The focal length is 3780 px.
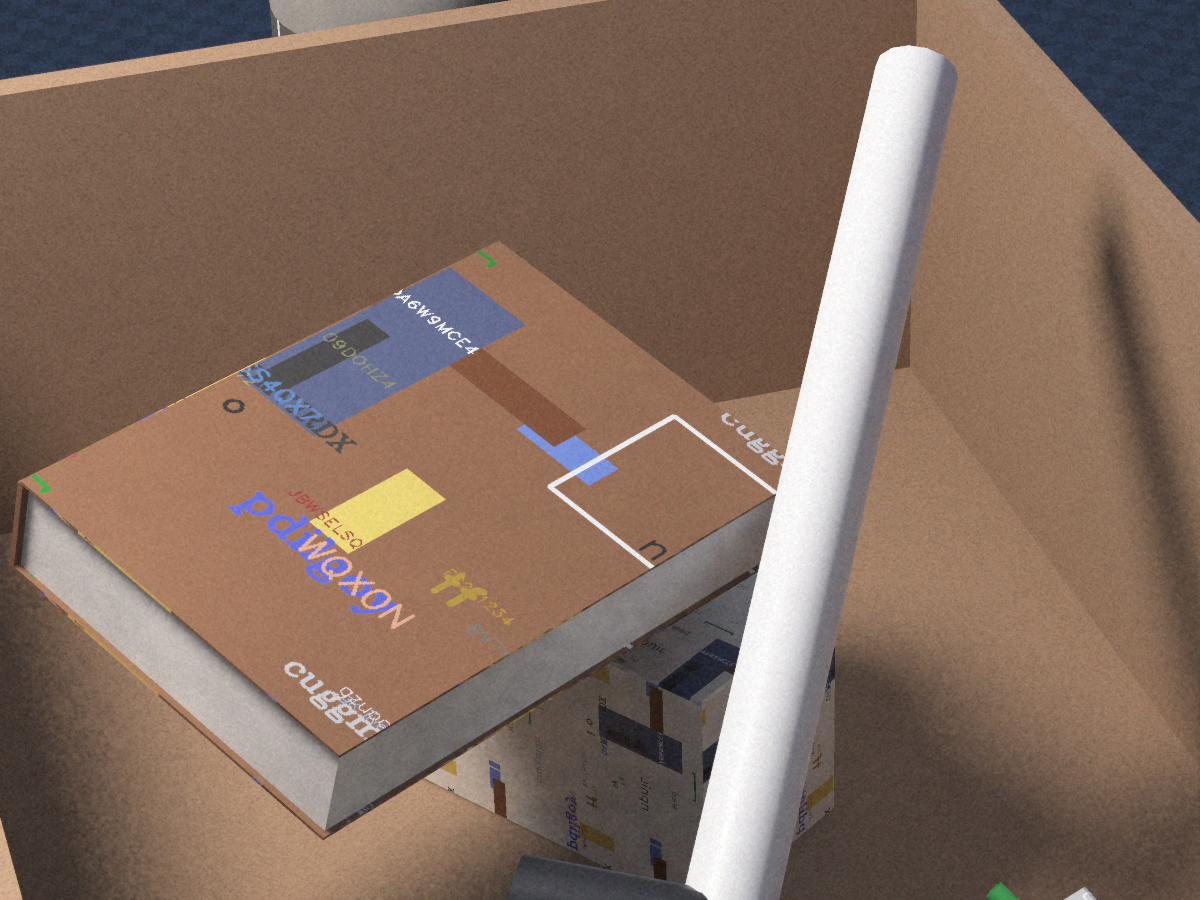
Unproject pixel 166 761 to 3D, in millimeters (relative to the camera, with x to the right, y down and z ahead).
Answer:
(-137, 99, 1198)

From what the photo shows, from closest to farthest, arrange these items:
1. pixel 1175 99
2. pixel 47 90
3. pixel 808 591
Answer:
pixel 808 591, pixel 47 90, pixel 1175 99

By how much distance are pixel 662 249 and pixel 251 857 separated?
0.29 meters

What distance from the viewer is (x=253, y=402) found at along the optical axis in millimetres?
1050

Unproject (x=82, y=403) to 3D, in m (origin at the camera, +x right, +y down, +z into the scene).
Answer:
(-0.177, -0.016, 1.292)

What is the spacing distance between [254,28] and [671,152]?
1780mm

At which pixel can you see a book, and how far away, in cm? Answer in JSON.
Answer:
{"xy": [400, 531], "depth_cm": 102.2}

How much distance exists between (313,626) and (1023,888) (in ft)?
0.86

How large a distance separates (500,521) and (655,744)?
0.353ft

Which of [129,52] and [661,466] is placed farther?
[129,52]

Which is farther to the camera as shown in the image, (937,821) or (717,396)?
(717,396)

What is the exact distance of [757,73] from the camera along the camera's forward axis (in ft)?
4.28

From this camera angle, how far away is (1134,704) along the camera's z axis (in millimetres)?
1209

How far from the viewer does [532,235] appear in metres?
1.31

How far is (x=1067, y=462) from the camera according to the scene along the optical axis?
124.5cm

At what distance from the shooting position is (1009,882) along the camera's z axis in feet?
3.73

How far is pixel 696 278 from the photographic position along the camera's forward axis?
1.34 metres

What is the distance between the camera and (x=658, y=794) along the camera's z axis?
111.4cm
